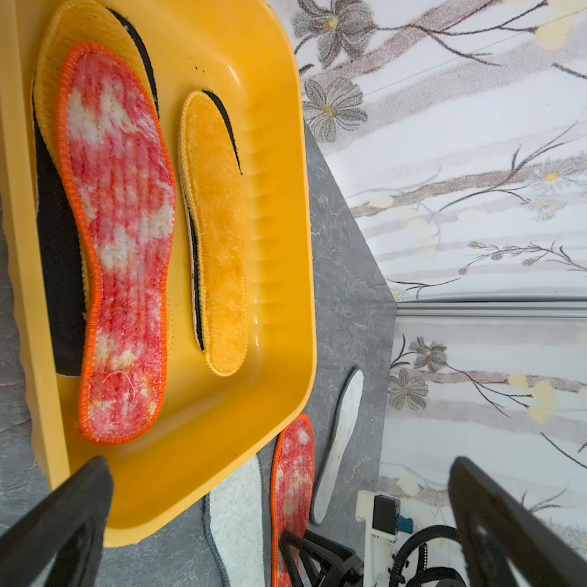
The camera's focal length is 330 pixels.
Operator: Which is positioned closer to the gripper's fingertips, the black insole @ column 61, row 263 or the red mottled insole @ column 293, row 463?
Robot: black insole
Operator: To end up at the red mottled insole @ column 293, row 463, does the red-orange insole @ column 117, row 172 have to move farther from the camera or closer to it?
Robot: farther
Operator: are the fingers sitting to the left of the red-orange insole @ column 117, row 172? (Y/N)
Robot: N.
Operator: Assuming the red-orange insole @ column 117, row 172 stays put, should the red mottled insole @ column 293, row 463 be carried down or up in the picture to reach it?
Robot: up
